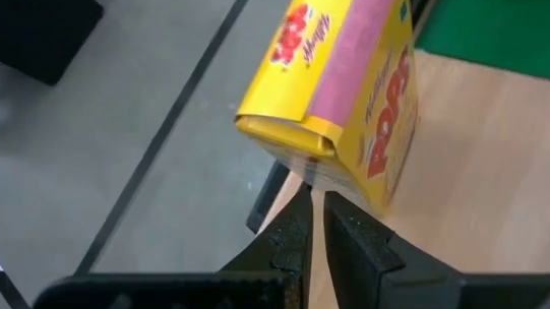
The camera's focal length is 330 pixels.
Along the camera's viewing axis, the surface at x=351, y=159 is one hundred twelve millimetres out.
Seen from the camera, of the surface at x=418, y=228 and the surface at x=74, y=7 the further one is the surface at x=74, y=7.
Measured from the camera, the surface at x=375, y=209 is one hundred seventy-two millimetres away.
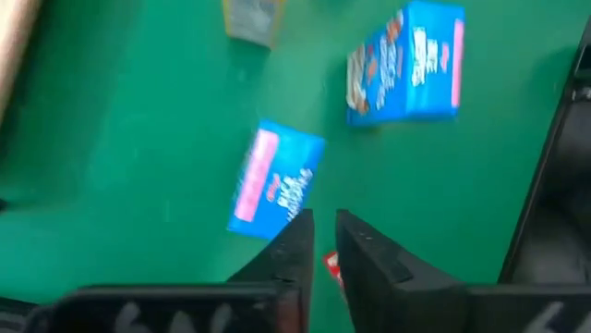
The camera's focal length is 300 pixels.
Along the camera's viewing axis, the surface at x=472, y=51 is three hundred thirty-nine millimetres out.
Seen from the camera, of the surface at x=235, y=178 and the surface at x=532, y=217 the further one is the surface at x=532, y=217.
Measured from the camera, the surface at x=104, y=20 is two hundred sixty-three millimetres away.
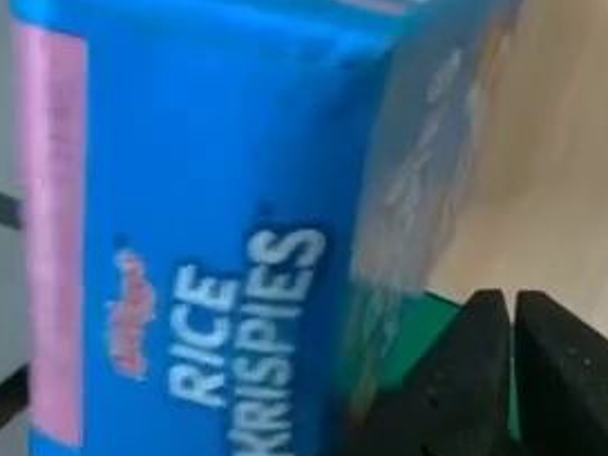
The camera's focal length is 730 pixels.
Along the camera's viewing axis, the surface at x=226, y=48 is seventy millimetres out.
Seen from the camera, of the surface at x=394, y=454 and the surface at x=124, y=247 the further one is the surface at x=124, y=247.
Measured from the camera, the surface at x=300, y=390 is eighty-seven millimetres away.
